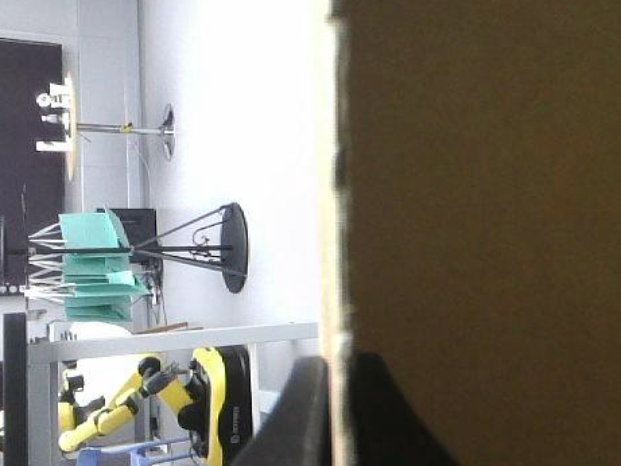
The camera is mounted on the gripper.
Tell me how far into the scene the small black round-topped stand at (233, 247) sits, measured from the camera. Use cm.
~344.1 cm

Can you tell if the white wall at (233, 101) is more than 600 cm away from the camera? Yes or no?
No

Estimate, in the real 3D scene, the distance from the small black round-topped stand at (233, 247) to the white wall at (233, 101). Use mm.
~772 mm

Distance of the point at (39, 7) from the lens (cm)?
~464.3 cm

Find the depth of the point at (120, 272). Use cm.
~330.6 cm

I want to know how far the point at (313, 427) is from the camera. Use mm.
~90 mm

